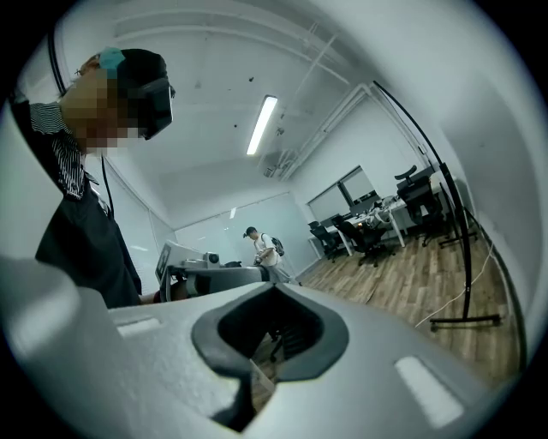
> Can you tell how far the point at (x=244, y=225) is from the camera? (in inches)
123 in
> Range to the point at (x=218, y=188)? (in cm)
307 cm
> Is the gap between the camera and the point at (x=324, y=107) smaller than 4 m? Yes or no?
Yes
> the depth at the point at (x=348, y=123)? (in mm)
2020 mm
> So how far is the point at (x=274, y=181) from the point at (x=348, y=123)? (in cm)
245 cm
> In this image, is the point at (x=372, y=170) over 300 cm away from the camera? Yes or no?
No
